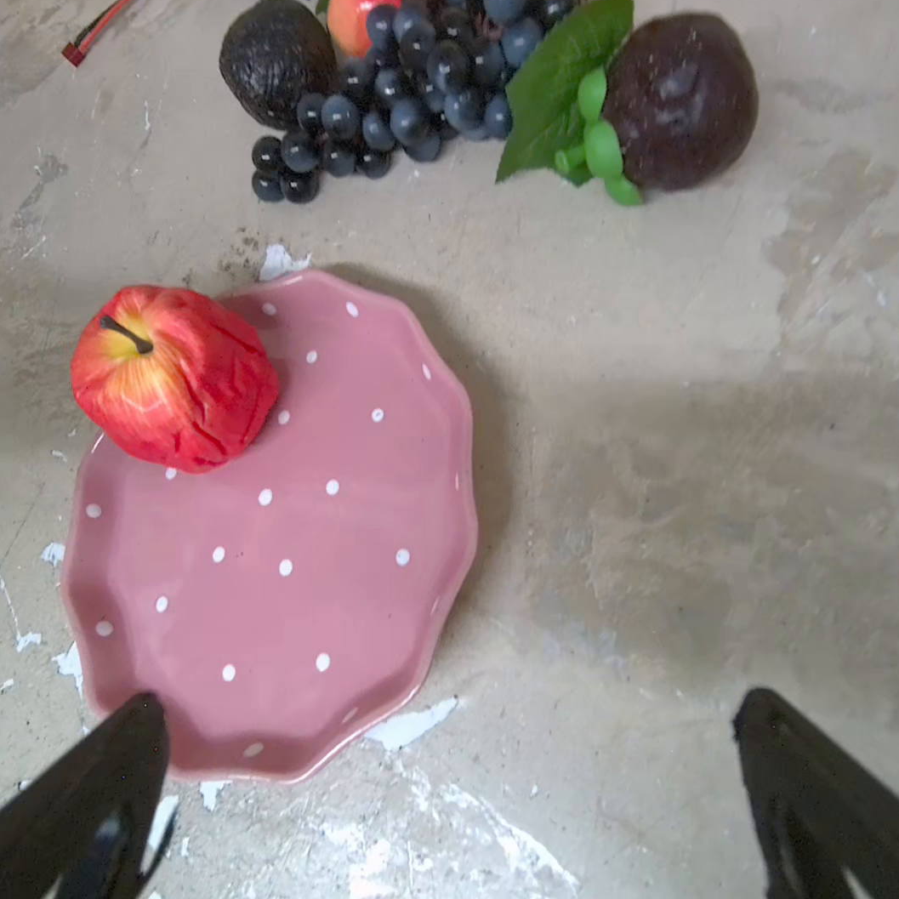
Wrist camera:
Input: Measuring how far the red apple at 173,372 is from the dark brown fruit at 683,95, with the tape's end hooked on the dark brown fruit at 683,95, which way does the tape run across the photo: right or left?
Output: Left
Input: Placing a thin print of this photo face down on a lightbox and looking down through the paper, which side would the dark brown fruit at 683,95 appear on: right or left?
Output: Left
Input: To centre the red apple in the frame, would a right or left pan of the camera help?
Output: Left
Input: If y increases upward from the bottom of the image, is the y of the dark brown fruit at 683,95 minus the y of the red apple positive or negative?
Output: Positive
Input: A curtain is lowered over the photo from its top edge. Which of the red apple or the dark brown fruit at 683,95 gets covered first?
Output: The dark brown fruit
